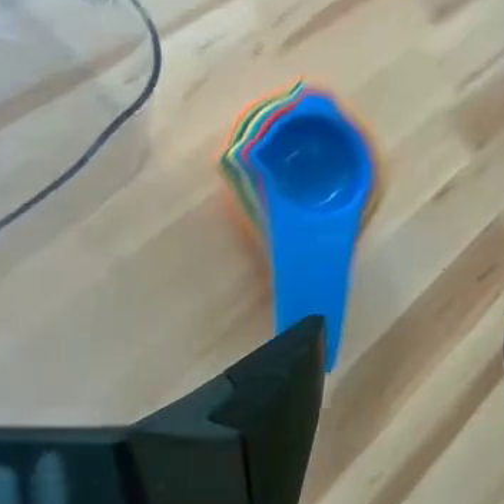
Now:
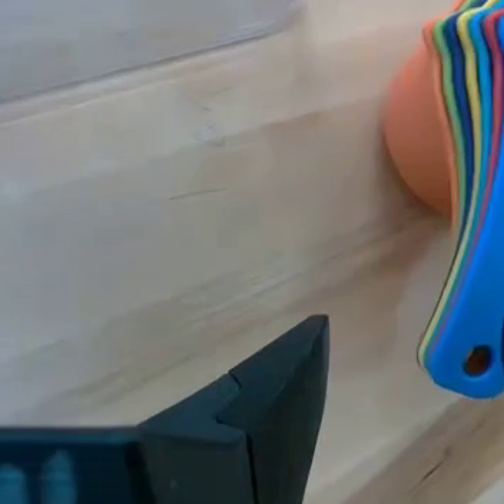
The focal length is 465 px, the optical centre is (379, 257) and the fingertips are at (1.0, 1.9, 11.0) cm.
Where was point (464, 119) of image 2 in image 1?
[253, 214]
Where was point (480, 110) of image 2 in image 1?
[258, 207]
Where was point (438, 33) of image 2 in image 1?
[221, 166]
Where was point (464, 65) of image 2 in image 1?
[242, 182]
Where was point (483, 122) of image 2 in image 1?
[262, 214]
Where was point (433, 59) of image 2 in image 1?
[225, 180]
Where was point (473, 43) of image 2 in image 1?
[240, 169]
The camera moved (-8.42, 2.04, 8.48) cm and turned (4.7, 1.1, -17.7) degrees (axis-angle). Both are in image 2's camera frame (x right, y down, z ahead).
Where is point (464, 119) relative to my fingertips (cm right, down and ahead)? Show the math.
In image 1: (253, 214)
Lens distortion: small
Without the rotation = (253, 214) rotated by (-4.7, -1.1, 17.7) degrees = (258, 214)
Parallax in x = 258 − 464 = -206 px
Pixels from centre = 258 − 379 = -121 px
Depth = (focal length × move right − pixels from centre × move ahead) / parallax = (465 × (-8.42) − (-121) × 8.48) / (-206) = (-3915.3 − (-1026.08)) / (-206) = -2889.22 / (-206) = 14.0 cm
Right of the camera = (x − centre x) × depth / focal length = (464 − 379) × 14.0 / 465 = 2.6 cm
Down from the camera = (y − centre y) × depth / focal length = (119 − 257) × 14.0 / 465 = -4.2 cm
Offset = (right, down, depth) − fingertips = (2.6, -4.2, 14.0) − (1.0, 1.9, 11.0) = (1.6, -6.1, 3.0) cm
Between the fingers? no
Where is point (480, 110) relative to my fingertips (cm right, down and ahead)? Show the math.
In image 1: (258, 207)
Lens distortion: small
Without the rotation = (258, 207) rotated by (-4.7, -1.1, 17.7) degrees = (265, 209)
Parallax in x = 265 − 480 = -215 px
Pixels from centre = 265 − 379 = -114 px
Depth = (focal length × move right − pixels from centre × move ahead) / parallax = (465 × (-8.42) − (-114) × 8.48) / (-215) = (-3915.3 − (-966.72)) / (-215) = -2948.58 / (-215) = 13.7 cm
Right of the camera = (x − centre x) × depth / focal length = (480 − 379) × 13.7 / 465 = 3.0 cm
Down from the camera = (y − centre y) × depth / focal length = (110 − 257) × 13.7 / 465 = -4.3 cm
Offset = (right, down, depth) − fingertips = (3.0, -4.3, 13.7) − (1.0, 1.9, 11.0) = (2.0, -6.2, 2.7) cm
Between the fingers? no
